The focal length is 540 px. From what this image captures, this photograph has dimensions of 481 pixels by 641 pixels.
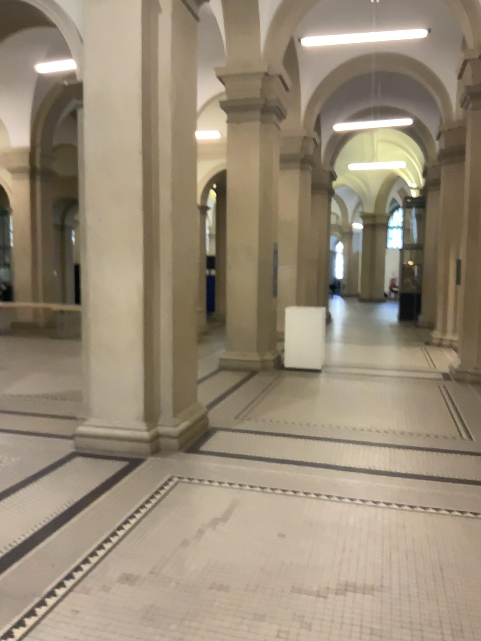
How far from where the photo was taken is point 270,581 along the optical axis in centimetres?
277

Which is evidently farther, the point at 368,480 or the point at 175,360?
the point at 175,360

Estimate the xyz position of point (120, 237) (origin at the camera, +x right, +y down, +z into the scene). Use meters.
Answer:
(-1.01, -0.64, 4.60)

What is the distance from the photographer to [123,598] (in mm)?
2615

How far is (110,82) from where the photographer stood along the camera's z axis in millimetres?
4516

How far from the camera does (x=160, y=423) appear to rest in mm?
4754

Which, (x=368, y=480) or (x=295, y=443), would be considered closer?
(x=368, y=480)

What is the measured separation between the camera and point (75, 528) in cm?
330

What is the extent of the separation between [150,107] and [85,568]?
139 inches

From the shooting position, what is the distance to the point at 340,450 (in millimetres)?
4742

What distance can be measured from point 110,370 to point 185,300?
2.95 feet

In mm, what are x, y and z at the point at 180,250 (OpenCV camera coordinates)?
(-513, -548, 4691)

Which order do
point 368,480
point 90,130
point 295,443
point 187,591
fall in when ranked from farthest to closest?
point 295,443
point 90,130
point 368,480
point 187,591

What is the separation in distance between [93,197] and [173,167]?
730 millimetres

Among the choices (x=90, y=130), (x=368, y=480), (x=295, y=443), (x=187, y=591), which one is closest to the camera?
(x=187, y=591)

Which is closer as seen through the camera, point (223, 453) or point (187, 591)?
point (187, 591)

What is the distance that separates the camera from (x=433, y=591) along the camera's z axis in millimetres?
2695

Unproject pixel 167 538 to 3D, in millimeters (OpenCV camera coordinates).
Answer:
(-422, 1327, 3188)

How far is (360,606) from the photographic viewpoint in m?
2.57

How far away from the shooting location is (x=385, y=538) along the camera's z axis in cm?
321

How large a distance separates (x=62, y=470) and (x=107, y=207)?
218 cm

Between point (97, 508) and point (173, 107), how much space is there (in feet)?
10.6

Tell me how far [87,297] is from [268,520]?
8.13 ft
